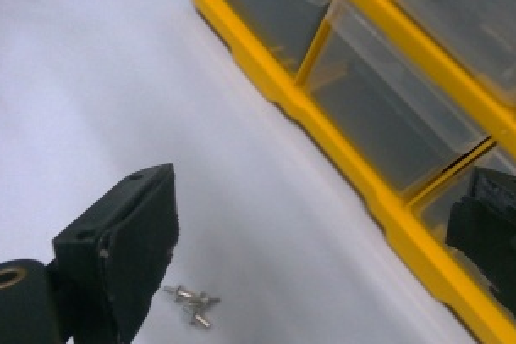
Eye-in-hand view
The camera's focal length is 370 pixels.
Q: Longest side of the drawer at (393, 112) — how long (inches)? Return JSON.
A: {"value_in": 4.3}
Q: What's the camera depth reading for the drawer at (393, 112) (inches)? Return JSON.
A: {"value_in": 9.0}
